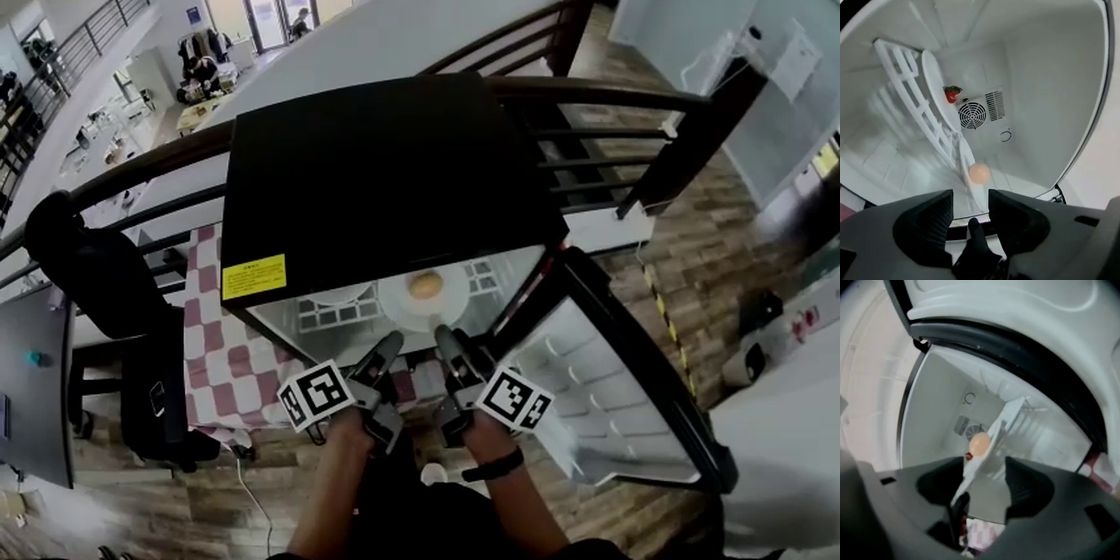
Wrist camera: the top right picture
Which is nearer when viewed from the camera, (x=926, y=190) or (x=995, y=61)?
(x=995, y=61)

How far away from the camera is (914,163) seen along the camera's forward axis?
1.061 feet

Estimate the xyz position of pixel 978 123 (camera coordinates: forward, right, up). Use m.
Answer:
(0.297, -0.006, 0.048)

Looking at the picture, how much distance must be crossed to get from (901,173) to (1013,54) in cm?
42.8

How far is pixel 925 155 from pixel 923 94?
29.7 centimetres

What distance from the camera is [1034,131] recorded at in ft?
0.774

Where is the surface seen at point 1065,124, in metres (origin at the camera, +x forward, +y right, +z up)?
(0.140, 0.139, 0.025)

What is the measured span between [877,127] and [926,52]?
243 mm

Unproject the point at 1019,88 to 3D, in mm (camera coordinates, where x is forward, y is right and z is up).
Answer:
(225, 96, 125)

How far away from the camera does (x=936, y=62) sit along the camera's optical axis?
166 millimetres

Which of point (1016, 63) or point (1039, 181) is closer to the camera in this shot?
point (1016, 63)

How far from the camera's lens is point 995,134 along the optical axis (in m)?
0.347

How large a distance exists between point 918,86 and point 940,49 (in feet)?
0.417

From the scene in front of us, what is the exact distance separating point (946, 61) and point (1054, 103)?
229mm

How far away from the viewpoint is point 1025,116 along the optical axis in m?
0.253

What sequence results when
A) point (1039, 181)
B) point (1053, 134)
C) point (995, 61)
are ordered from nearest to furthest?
point (1053, 134) → point (995, 61) → point (1039, 181)

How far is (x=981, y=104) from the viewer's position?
0.872ft

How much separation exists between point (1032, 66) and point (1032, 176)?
0.927ft

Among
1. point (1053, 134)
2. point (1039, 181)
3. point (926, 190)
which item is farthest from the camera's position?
point (926, 190)

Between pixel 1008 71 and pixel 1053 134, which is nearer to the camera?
pixel 1053 134

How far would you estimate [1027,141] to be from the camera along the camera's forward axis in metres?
0.286

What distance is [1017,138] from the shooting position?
347mm

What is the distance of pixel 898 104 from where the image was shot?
8.50 inches
